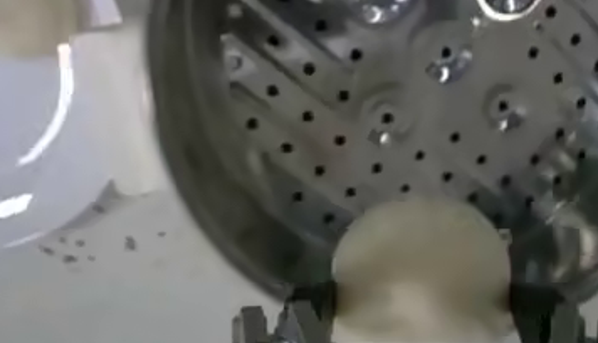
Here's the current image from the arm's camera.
Query: Depth of pixel (340, 49) from the viewer?
Result: 309 mm.
Query: Who is nearer to the camera, pixel (222, 142) or pixel (190, 300)?
Result: Pixel (222, 142).
Query: I want to know how far pixel (202, 147) is from the camera.
Result: 303 mm.
Query: Distance of pixel (274, 125) from the lens?
Result: 328 mm.
Query: Estimate the camera's range to pixel (350, 163).
Result: 339 mm.
